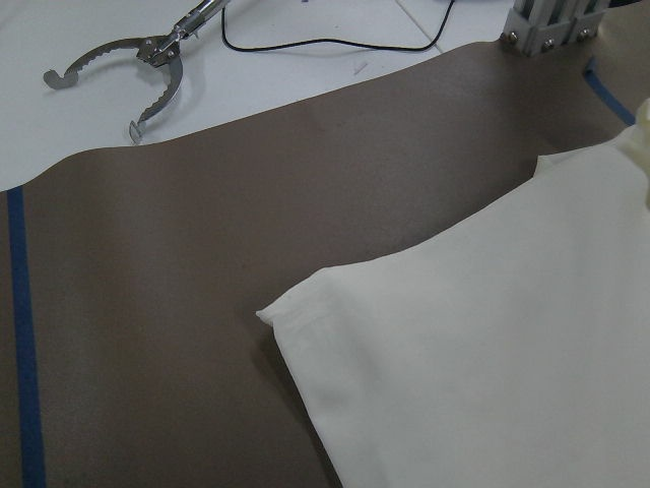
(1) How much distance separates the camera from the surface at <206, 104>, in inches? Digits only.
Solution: 19.6
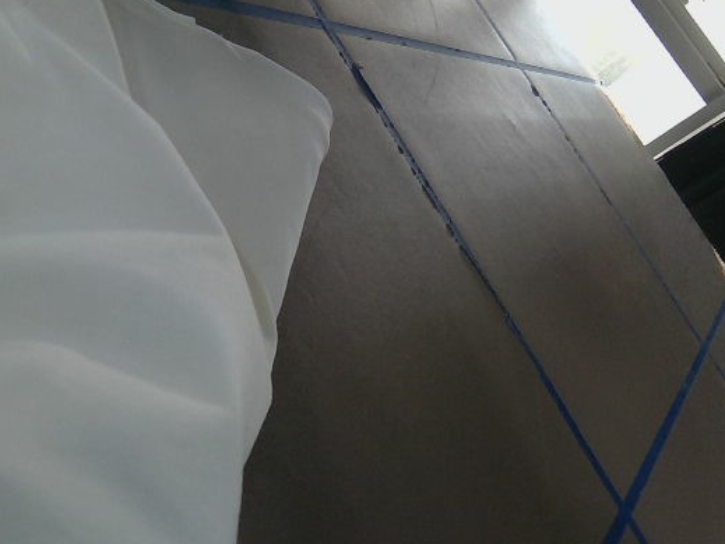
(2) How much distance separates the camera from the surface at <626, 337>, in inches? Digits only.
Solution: 23.4
